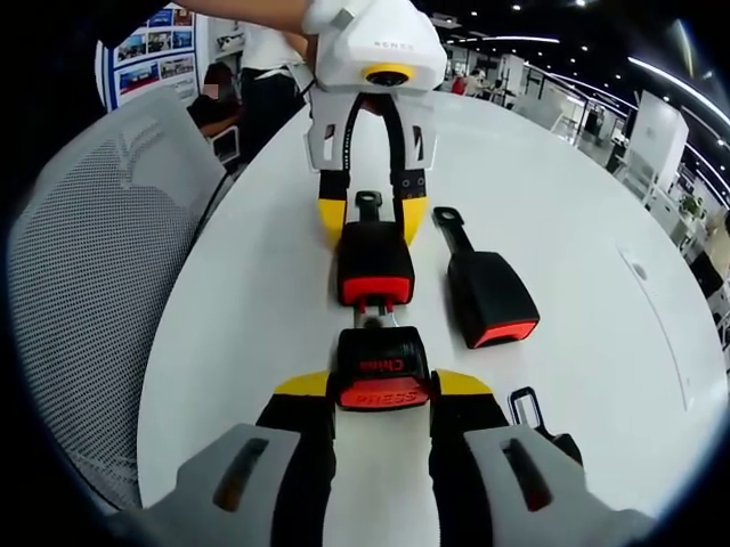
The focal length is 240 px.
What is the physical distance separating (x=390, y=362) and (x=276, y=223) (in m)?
0.19

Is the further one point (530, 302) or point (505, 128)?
point (505, 128)

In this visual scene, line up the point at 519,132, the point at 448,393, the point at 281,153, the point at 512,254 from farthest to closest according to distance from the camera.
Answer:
1. the point at 519,132
2. the point at 281,153
3. the point at 512,254
4. the point at 448,393

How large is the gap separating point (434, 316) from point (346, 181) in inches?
4.61

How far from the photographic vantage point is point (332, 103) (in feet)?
0.45

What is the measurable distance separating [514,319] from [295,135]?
516mm

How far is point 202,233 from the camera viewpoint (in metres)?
0.22

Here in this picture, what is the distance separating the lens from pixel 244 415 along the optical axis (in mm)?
113

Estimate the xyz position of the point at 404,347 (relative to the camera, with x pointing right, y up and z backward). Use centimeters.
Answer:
(1.7, -4.1, -12.7)

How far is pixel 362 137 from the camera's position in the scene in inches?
16.53

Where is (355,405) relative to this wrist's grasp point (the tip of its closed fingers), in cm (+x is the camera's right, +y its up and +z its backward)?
(-1.3, -0.8, 1.4)

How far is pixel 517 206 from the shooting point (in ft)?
0.91

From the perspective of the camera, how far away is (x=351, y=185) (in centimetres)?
28.7

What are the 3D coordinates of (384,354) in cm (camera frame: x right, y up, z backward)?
(0.6, -4.4, -12.2)

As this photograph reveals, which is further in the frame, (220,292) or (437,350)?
(220,292)

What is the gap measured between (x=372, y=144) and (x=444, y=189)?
0.19 metres

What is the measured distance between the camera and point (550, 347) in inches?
5.79

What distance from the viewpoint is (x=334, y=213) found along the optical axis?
18.0 cm

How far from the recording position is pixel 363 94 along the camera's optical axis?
13.7 centimetres

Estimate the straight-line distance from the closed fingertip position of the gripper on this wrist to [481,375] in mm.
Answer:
69

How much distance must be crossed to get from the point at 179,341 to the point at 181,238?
5.48 inches

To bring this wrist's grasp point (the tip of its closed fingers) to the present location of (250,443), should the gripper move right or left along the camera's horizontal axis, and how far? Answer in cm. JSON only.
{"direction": "left", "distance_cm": 4.1}

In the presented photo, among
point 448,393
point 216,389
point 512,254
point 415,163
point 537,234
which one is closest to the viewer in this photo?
point 448,393

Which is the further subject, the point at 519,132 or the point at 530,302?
the point at 519,132

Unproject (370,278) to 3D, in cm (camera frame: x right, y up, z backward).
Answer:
(-0.2, -0.5, -15.2)

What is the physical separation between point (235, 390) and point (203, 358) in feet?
0.12

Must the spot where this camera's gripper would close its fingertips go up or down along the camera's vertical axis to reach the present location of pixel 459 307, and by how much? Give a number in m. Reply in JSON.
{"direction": "up", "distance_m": 0.036}
